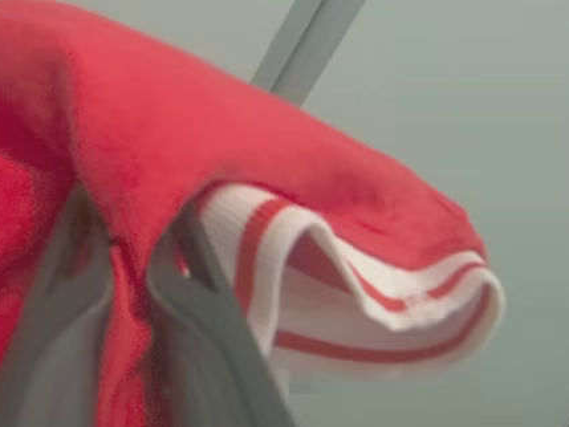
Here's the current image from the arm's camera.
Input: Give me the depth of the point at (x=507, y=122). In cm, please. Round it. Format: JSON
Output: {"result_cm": 83}
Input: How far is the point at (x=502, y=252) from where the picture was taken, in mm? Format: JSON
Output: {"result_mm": 990}
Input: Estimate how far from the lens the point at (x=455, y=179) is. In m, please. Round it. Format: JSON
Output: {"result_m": 0.86}
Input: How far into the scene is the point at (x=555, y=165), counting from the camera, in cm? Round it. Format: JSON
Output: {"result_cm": 92}
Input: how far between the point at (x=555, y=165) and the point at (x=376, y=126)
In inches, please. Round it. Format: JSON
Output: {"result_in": 12}
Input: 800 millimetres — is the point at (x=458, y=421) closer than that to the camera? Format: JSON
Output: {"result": true}
